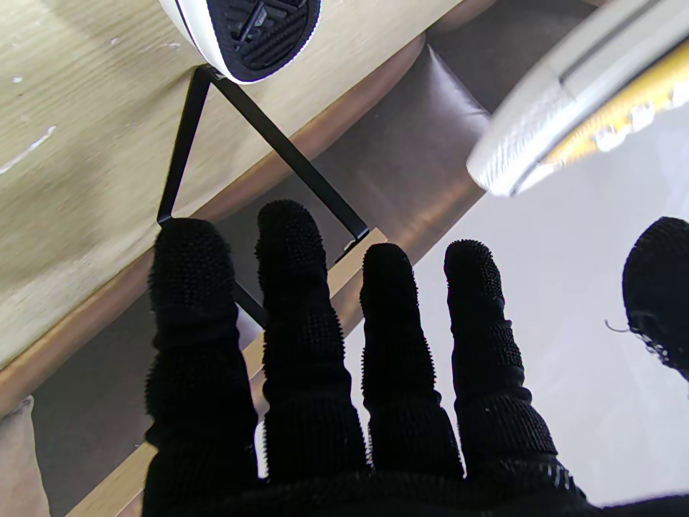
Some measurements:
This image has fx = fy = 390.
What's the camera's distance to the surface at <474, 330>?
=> 11.5 cm
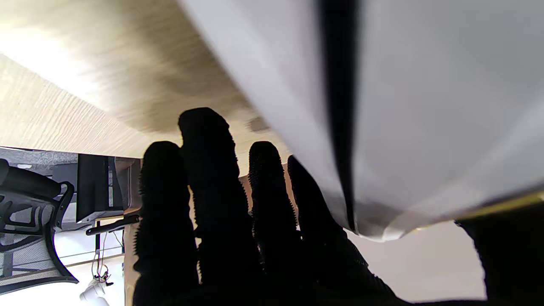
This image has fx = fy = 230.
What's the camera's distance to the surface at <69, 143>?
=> 34.2 cm
